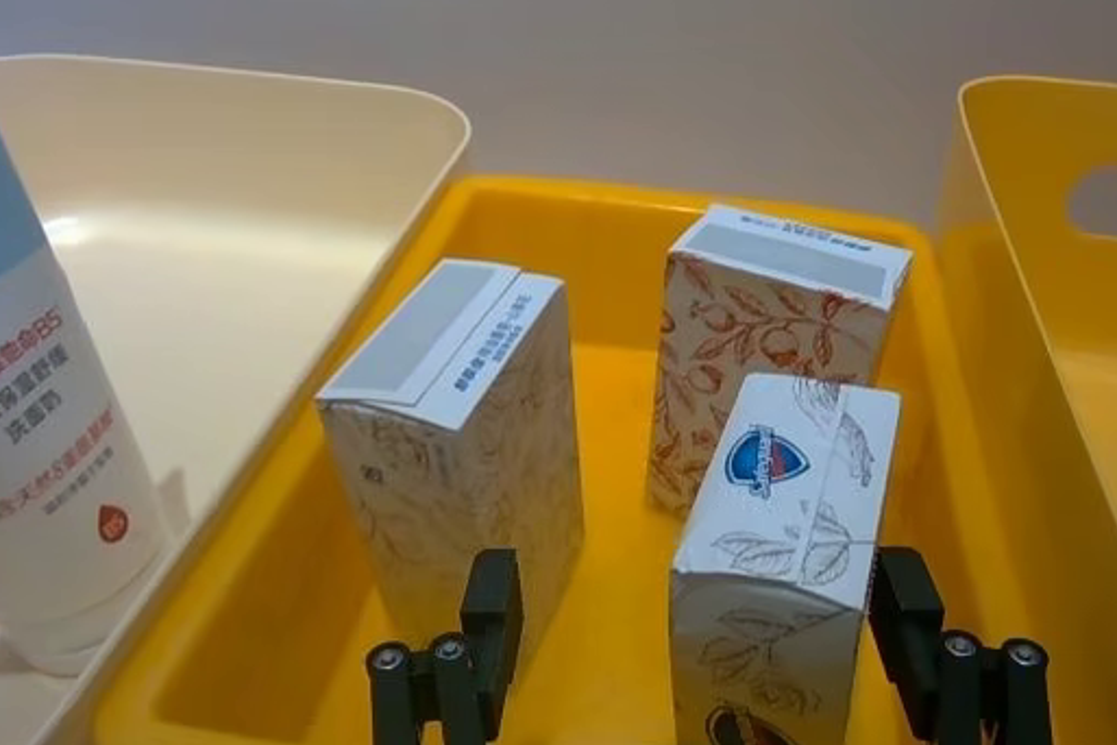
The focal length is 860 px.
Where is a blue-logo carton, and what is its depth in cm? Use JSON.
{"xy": [784, 539], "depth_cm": 15.4}
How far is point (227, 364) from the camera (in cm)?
34.7
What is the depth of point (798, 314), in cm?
22.9
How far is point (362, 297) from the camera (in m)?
0.250
